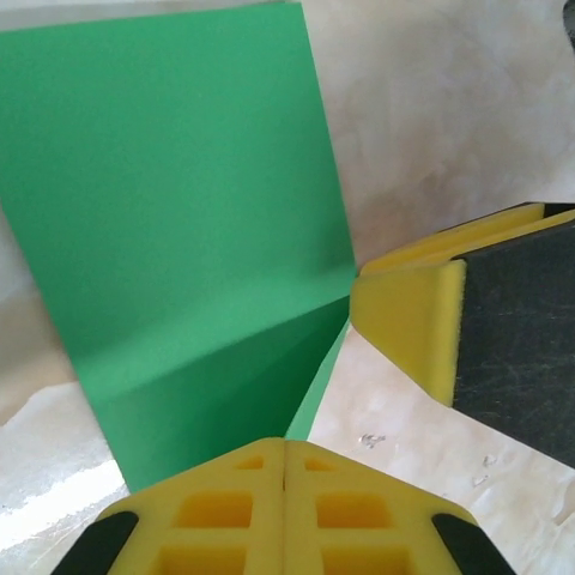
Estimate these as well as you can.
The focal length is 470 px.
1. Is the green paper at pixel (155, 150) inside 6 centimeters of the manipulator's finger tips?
No.
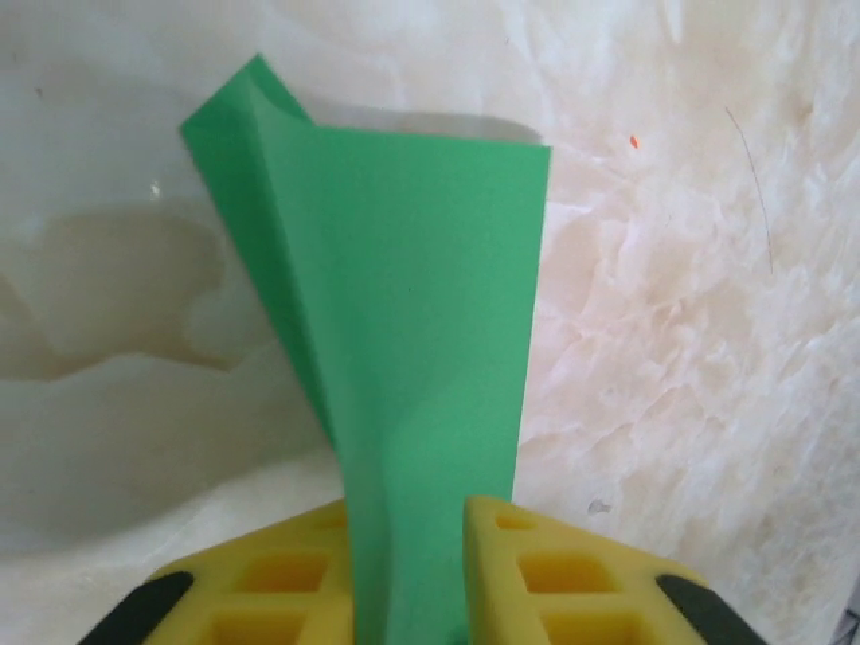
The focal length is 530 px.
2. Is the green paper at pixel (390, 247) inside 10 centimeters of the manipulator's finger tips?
Yes.
